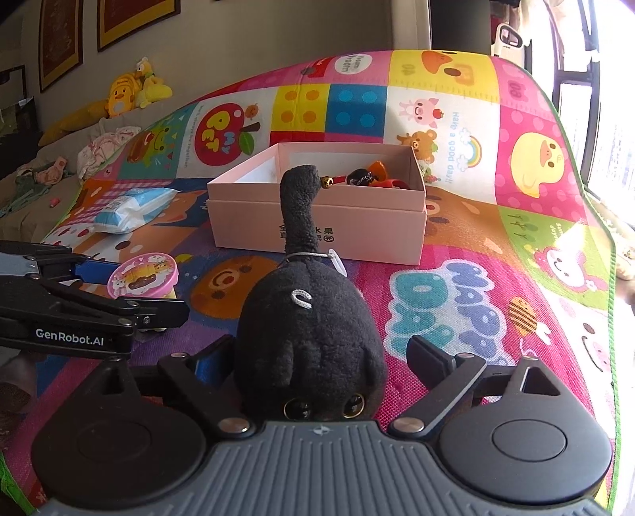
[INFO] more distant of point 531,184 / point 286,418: Point 531,184
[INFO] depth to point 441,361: 3.9 in
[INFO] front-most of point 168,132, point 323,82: Point 323,82
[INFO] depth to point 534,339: 6.8 in
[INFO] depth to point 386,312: 8.1 in
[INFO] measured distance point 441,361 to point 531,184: 19.0 in
